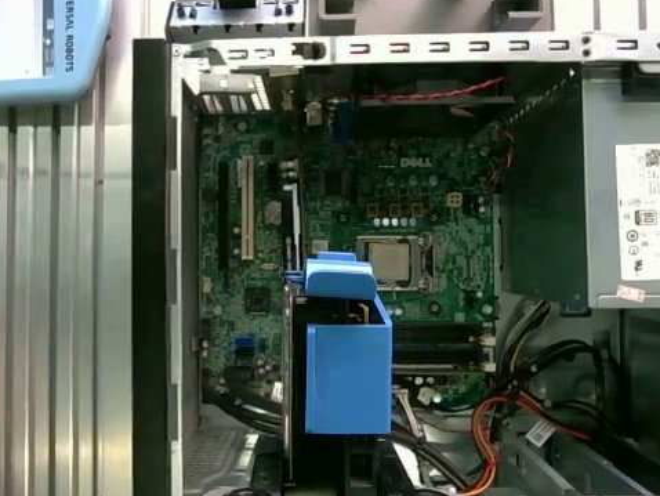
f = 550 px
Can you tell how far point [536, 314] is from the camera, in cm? ~44.4 cm.
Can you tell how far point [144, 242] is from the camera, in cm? ~29.8 cm.
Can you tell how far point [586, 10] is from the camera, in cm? ~48.5 cm.
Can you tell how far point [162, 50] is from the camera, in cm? ~30.2 cm.
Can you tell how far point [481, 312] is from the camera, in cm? ~45.8 cm.
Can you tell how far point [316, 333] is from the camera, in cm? ~12.0 cm.
